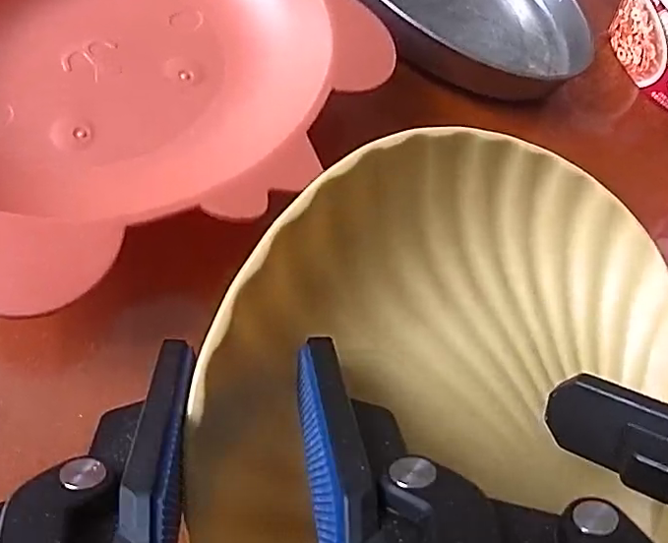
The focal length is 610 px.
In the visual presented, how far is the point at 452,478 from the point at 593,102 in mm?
246

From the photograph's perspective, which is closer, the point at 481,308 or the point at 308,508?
the point at 308,508

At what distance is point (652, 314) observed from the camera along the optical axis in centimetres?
16.3

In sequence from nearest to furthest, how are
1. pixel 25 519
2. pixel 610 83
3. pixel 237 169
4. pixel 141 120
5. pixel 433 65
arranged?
pixel 25 519 < pixel 237 169 < pixel 141 120 < pixel 433 65 < pixel 610 83

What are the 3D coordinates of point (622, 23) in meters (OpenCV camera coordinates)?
(0.168, -0.133, 0.293)

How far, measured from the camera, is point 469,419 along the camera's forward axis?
0.151 m

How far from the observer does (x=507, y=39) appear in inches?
10.39

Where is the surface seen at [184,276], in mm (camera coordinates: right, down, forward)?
(-41, 2, 162)

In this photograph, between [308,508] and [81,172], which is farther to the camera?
[81,172]

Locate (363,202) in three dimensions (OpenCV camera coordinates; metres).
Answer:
(0.007, -0.016, 0.138)

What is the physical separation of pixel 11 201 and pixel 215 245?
5.9cm

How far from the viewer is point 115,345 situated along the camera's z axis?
147 mm

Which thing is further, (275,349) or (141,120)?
(141,120)

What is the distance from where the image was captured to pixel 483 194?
15.6 centimetres

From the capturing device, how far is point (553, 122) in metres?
0.251

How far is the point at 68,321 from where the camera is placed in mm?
145

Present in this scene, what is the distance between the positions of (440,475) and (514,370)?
0.084 metres

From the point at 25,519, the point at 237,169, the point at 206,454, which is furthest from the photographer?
the point at 237,169

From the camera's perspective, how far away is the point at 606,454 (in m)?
0.120

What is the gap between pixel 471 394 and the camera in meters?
0.154

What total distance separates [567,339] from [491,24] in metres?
0.168

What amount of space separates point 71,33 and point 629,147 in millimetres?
251

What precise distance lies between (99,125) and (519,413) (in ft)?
0.479
